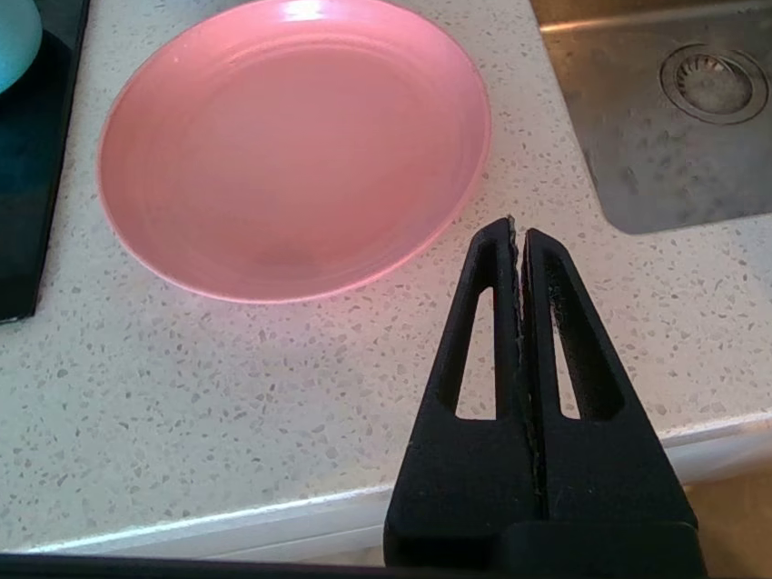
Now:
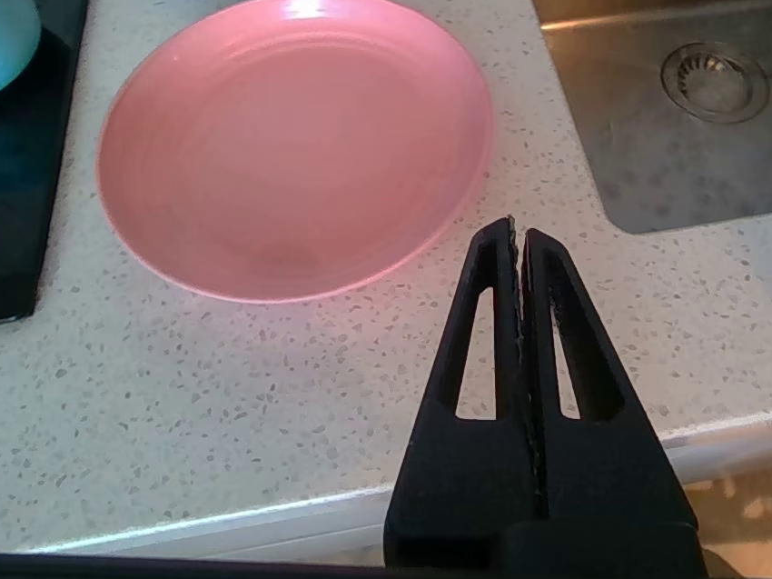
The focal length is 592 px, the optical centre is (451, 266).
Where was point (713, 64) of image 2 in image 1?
[712, 66]
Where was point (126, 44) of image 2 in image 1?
[127, 47]
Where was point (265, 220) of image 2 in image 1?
[265, 221]
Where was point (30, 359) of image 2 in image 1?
[31, 359]
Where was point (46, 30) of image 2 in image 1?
[48, 33]
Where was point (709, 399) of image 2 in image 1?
[707, 398]
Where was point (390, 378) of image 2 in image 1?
[389, 378]
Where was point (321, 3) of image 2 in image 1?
[320, 5]
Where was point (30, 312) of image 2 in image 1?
[31, 312]
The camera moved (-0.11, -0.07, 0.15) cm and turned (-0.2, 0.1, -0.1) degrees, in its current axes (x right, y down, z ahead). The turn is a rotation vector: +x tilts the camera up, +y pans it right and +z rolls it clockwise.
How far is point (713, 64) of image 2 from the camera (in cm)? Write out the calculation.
In image 1: (712, 66)
Lens distortion: small
Without the rotation = (712, 66) rotated by (0.2, -0.1, 0.1) degrees = (711, 64)
Disparity in x = 711 - 713 = -2 px, too small to triangulate
Estimated depth: about 60.9 cm
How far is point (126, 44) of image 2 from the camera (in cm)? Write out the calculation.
In image 1: (127, 47)
Lens distortion: small
Without the rotation = (127, 47) rotated by (0.2, -0.1, 0.1) degrees = (126, 44)
Disparity in x = 126 - 126 = 0 px, too small to triangulate
Estimated depth: about 37.4 cm
